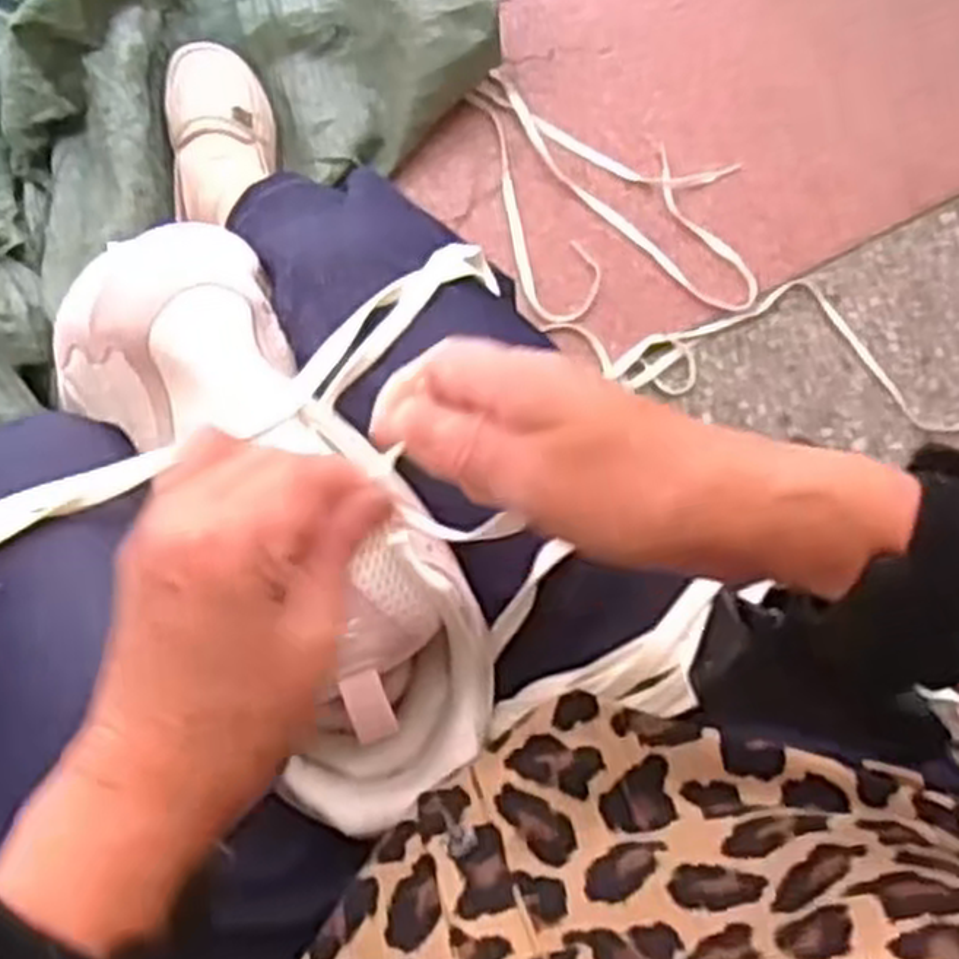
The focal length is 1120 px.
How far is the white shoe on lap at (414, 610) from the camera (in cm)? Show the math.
Edge pixels: (119, 244), (430, 790)
Real size ≈ 26.6 cm
Apparent size = √((430 − 119)² + (790 − 244)²) = 628 px
Distance from the camera = focal length × real size ÷ apparent size = 1120 × 26.6 ÷ 628 = 47.4 cm
